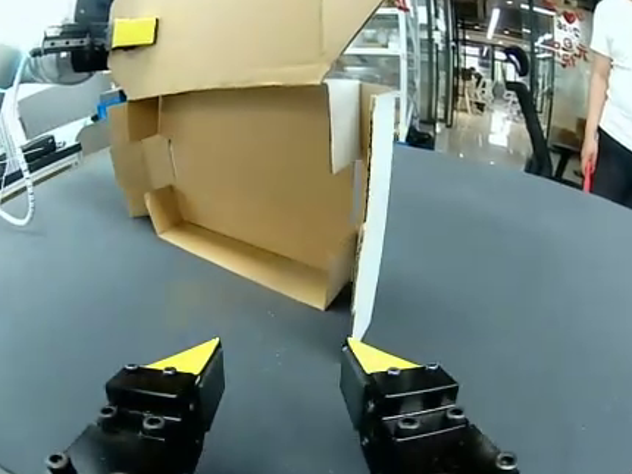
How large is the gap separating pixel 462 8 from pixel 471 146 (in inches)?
117.82

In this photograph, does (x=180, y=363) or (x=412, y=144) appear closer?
(x=180, y=363)

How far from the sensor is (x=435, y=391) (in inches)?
2.98

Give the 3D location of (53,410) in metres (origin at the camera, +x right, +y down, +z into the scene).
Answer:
(-0.149, 0.103, 0.109)

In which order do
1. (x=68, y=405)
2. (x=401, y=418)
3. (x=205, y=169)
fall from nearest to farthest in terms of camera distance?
(x=401, y=418) → (x=68, y=405) → (x=205, y=169)

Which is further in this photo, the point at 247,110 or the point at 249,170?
the point at 249,170

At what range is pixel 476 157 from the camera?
9.484 ft

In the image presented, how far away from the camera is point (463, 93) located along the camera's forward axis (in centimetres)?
466.5

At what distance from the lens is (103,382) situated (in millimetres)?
134

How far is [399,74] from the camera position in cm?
231.5

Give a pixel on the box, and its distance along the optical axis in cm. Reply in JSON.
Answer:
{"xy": [253, 176], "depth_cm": 22.4}

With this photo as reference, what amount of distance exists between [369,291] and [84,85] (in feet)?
10.59

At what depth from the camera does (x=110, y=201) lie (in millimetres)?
363

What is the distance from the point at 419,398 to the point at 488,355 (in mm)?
113

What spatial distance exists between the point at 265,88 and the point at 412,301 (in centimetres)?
17.1

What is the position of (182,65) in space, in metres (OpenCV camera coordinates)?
(-0.079, -0.106, 0.156)

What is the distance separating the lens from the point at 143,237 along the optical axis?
0.914 ft

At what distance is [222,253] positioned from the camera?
253 mm
